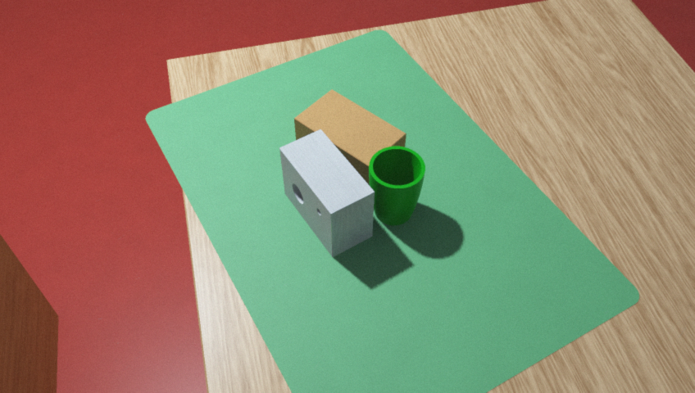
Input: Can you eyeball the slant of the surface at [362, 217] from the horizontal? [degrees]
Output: 90
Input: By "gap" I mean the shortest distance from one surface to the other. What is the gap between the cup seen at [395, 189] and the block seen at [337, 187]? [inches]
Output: 0.4
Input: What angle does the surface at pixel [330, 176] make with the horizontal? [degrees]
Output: 0
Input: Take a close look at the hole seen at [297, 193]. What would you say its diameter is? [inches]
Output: 1.0
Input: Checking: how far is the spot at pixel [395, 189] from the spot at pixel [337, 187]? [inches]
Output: 2.4
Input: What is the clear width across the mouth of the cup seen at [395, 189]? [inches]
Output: 2.0
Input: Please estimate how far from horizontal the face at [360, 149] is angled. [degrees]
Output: 0
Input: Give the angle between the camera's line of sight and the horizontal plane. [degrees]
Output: 51
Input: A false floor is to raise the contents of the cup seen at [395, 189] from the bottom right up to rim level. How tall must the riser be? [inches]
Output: 2.9
